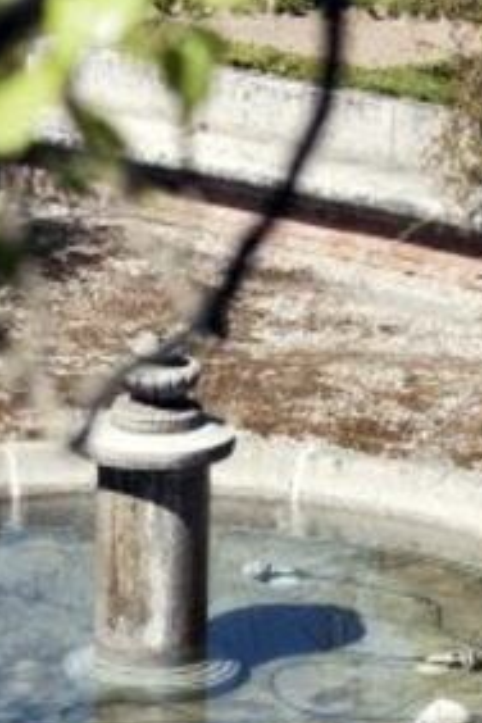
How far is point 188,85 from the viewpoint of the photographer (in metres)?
4.71

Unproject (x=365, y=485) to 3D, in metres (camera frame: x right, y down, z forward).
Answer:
(0.61, 0.61, 31.80)

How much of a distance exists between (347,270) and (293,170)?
3402 centimetres

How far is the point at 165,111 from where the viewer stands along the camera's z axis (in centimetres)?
4075

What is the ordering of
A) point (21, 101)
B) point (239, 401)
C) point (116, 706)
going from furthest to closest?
point (239, 401) > point (116, 706) > point (21, 101)

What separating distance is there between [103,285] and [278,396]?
3857 millimetres

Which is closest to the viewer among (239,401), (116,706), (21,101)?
(21,101)

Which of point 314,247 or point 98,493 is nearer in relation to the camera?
point 98,493

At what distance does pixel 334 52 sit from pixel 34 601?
24850 millimetres

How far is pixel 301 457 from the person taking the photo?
32188 millimetres

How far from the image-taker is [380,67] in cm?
4418

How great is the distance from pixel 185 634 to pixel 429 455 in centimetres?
528

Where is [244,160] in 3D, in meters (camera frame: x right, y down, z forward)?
(0.02, -1.25, 40.21)

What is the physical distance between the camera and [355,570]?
1210 inches

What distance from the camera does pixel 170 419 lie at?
88.7ft

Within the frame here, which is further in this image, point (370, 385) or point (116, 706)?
point (370, 385)

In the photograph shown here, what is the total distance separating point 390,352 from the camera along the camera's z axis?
3610cm

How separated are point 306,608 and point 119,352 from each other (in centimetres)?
675

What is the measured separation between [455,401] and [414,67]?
9.57m

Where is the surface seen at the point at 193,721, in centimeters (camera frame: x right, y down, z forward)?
(-20, 152, 2737)

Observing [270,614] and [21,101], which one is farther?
[270,614]

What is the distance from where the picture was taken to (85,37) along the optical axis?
13.2ft

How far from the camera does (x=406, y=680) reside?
2795 cm
